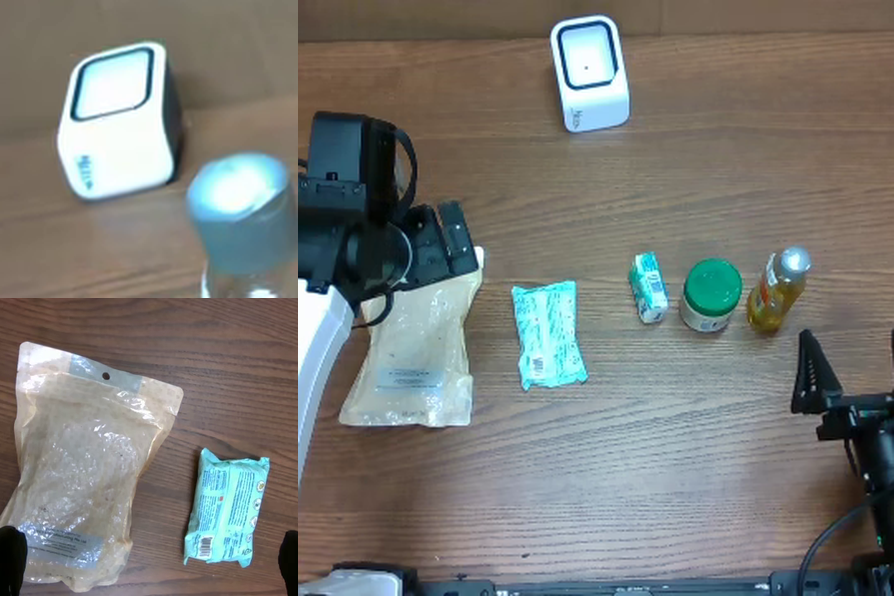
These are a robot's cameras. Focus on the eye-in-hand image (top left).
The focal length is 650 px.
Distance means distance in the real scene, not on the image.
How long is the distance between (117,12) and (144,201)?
217 millimetres

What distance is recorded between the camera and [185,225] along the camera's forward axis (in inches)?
19.53

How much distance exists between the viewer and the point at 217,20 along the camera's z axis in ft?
2.078

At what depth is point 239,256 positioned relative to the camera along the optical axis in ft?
0.619

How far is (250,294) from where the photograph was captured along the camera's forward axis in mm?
192

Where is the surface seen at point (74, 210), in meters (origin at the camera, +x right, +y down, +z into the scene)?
(-0.057, 0.051, 0.578)

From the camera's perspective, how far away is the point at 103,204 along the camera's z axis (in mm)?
568

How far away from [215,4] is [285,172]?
0.463 meters

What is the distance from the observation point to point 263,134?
582 millimetres

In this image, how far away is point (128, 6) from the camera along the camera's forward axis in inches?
26.01

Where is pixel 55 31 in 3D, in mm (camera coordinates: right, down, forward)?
(-92, -122, 707)

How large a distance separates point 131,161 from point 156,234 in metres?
0.080

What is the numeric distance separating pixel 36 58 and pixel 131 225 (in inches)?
10.96

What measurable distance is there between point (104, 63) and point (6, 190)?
0.502ft

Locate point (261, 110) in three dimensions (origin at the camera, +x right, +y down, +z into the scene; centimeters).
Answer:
(10.8, -3.7, 62.8)

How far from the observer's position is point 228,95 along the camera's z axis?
0.670m

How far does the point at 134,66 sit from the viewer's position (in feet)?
1.954
